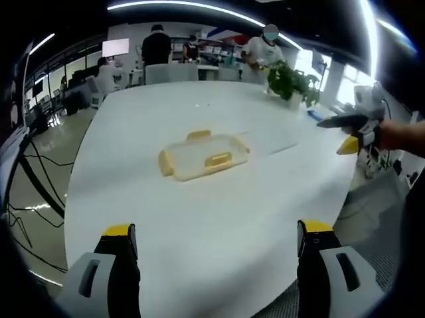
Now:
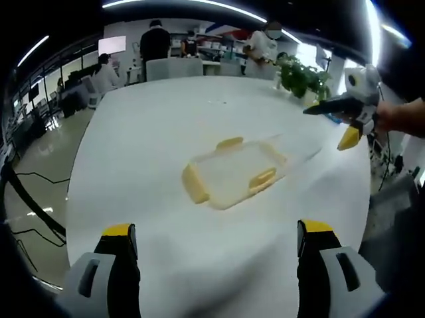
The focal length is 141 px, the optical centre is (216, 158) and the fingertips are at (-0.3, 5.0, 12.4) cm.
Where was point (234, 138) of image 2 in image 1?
[202, 131]
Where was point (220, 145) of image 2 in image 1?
[190, 135]
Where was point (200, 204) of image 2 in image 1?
[166, 177]
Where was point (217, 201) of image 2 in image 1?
[179, 175]
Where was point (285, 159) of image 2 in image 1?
[248, 150]
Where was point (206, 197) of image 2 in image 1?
[171, 172]
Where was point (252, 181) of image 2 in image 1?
[206, 161]
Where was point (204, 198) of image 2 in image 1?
[170, 173]
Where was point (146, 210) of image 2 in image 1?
[127, 188]
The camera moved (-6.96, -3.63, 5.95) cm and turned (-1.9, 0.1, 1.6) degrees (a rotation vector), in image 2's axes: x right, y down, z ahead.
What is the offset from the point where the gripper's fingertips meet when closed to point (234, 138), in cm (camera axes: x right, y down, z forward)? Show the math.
Match in image 1: (202, 131)
Lens distortion: small
With the camera's turn undone = (202, 131) rotated by (1.9, -0.1, -1.6) degrees = (201, 127)
Disparity in x = 201 - 234 = -33 px
Pixels from centre = 201 - 216 = -15 px
Depth = (focal length × move right - pixels from centre × move ahead) / disparity = (141 × (-6.96) - (-15) × 5.95) / (-33) = (-981.36 - (-89.25)) / (-33) = -892.11 / (-33) = 27.0 cm
Right of the camera = (x - centre x) × depth / focal length = (234 - 216) × 27.0 / 141 = 3.4 cm
Down from the camera = (y - centre y) × depth / focal length = (138 - 158) × 27.0 / 141 = -3.8 cm
From the fingertips = (right, down, depth) - fingertips = (3.4, -3.8, 27.0) - (-0.3, 5.0, 12.4) = (3.7, -8.8, 14.6) cm
Between the fingers? no
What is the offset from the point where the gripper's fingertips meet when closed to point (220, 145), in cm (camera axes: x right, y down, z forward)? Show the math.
Match in image 1: (190, 135)
Lens distortion: small
With the camera's turn undone = (190, 135) rotated by (1.9, -0.1, -1.6) degrees = (189, 131)
Disparity in x = 189 - 220 = -31 px
Pixels from centre = 189 - 216 = -27 px
Depth = (focal length × move right - pixels from centre × move ahead) / disparity = (141 × (-6.96) - (-27) × 5.95) / (-31) = (-981.36 - (-160.65)) / (-31) = -820.71 / (-31) = 26.5 cm
Right of the camera = (x - centre x) × depth / focal length = (220 - 216) × 26.5 / 141 = 0.8 cm
Down from the camera = (y - centre y) × depth / focal length = (145 - 158) × 26.5 / 141 = -2.4 cm
From the fingertips = (right, down, depth) - fingertips = (0.8, -2.4, 26.5) - (-0.3, 5.0, 12.4) = (1.1, -7.4, 14.1) cm
Between the fingers? no
